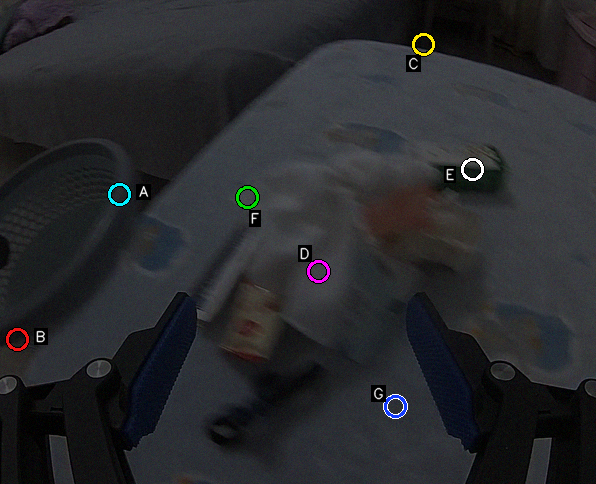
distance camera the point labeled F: 20.0 cm.
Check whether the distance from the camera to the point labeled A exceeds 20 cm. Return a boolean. True
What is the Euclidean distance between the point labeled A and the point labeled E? 30.0 cm.
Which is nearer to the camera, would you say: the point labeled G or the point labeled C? The point labeled G.
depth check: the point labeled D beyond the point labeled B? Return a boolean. False
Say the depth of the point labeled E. 25.6 cm.
